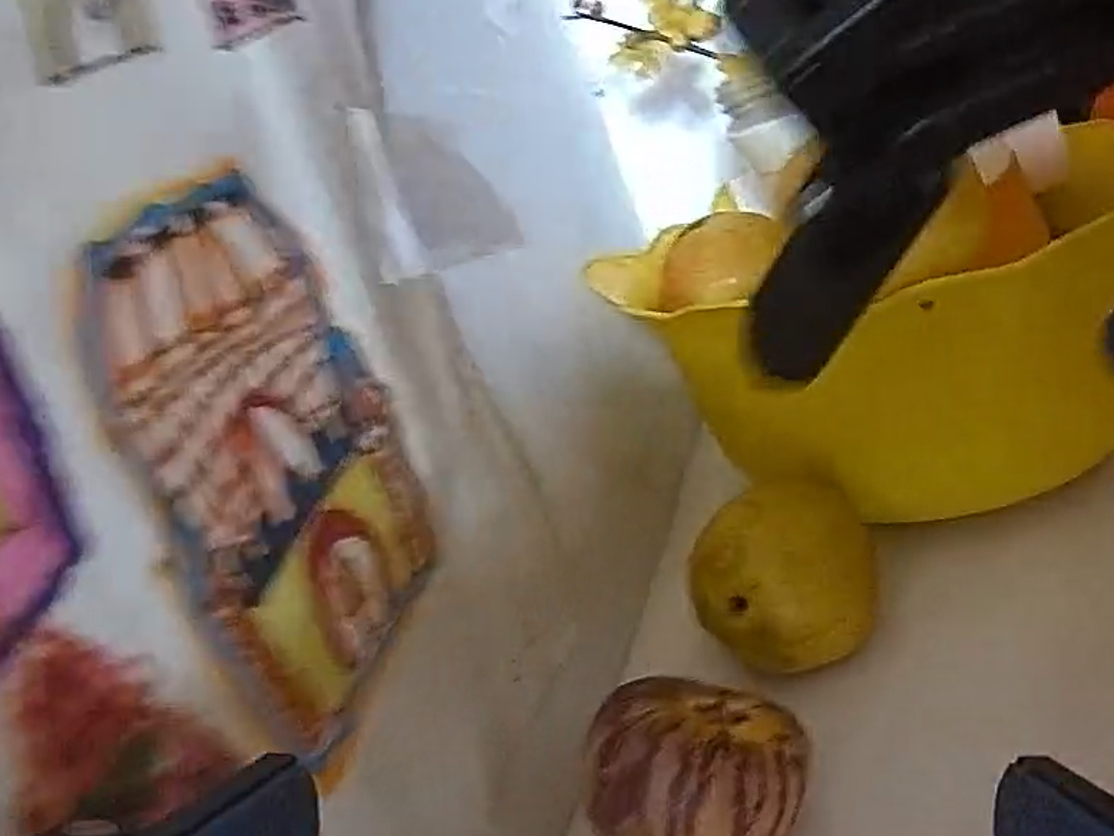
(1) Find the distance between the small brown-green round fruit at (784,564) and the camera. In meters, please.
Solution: Close to 0.279 meters.
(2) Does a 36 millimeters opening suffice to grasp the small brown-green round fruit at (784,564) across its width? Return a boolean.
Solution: False
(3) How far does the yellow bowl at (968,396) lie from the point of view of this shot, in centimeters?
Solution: Its depth is about 28.8 centimeters.
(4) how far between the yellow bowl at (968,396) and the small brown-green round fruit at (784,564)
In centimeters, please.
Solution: Roughly 7.1 centimeters in a straight line.
